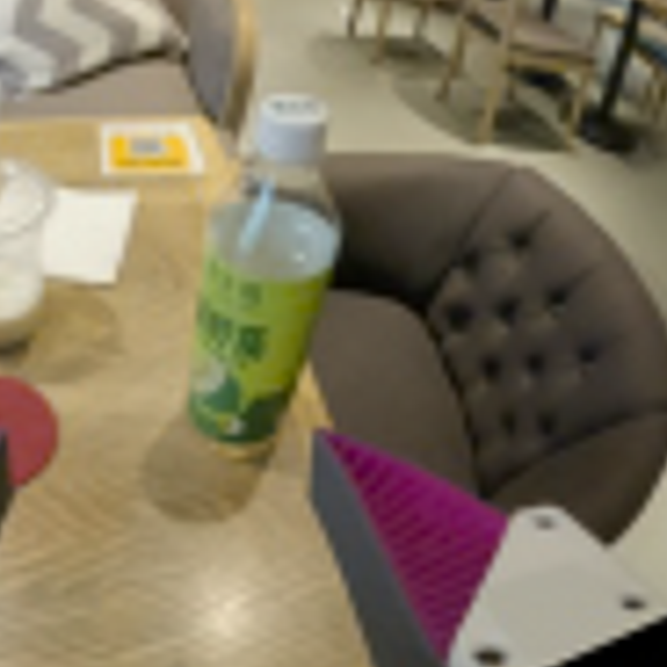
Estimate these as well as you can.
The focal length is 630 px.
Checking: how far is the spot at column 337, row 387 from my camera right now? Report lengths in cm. Roughly 79.5 centimetres.
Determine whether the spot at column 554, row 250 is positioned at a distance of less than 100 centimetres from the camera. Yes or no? Yes.
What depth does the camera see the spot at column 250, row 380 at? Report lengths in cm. Roughly 33.4 centimetres.
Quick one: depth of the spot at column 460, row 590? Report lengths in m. Roughly 0.096 metres.
